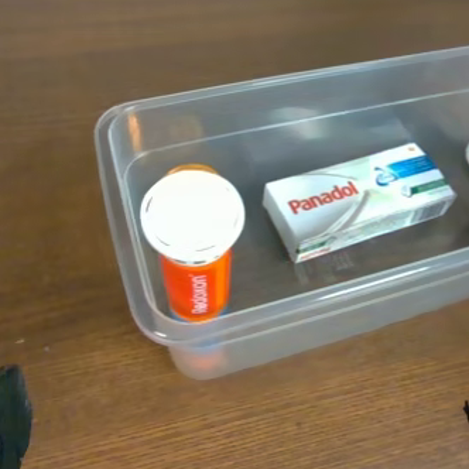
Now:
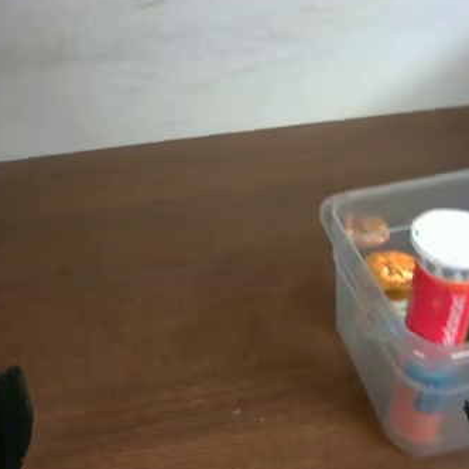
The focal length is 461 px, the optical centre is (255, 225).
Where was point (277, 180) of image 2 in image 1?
[105, 42]
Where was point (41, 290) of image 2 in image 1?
out of view
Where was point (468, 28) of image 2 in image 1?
out of view
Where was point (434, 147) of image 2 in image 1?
[295, 8]
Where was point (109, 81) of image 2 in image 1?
out of view
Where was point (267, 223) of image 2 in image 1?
[85, 104]
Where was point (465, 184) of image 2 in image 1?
[279, 92]
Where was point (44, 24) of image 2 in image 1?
out of view
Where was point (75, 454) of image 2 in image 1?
out of view
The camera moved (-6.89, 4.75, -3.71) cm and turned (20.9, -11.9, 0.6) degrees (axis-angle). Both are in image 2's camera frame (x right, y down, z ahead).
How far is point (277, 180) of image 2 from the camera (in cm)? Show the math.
Same point in image 1: (105, 42)
Lens distortion: small
With the camera's turn undone = (105, 42) rotated by (-20.9, 11.9, -0.6) degrees = (212, 224)
Parallax in x = 212 - 277 = -65 px
Pixels from centre = 212 - 255 = -43 px
Depth = (focal length · move right - pixels from centre · move ahead) / parallax = (461 · (-6.89) - (-43) · (-3.71)) / (-65) = (-3176.29 - 159.53) / (-65) = -3335.82 / (-65) = 51.3 cm
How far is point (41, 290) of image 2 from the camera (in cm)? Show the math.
Same point in image 1: out of view, so can't triangulate
Depth ≈ 38.5 cm
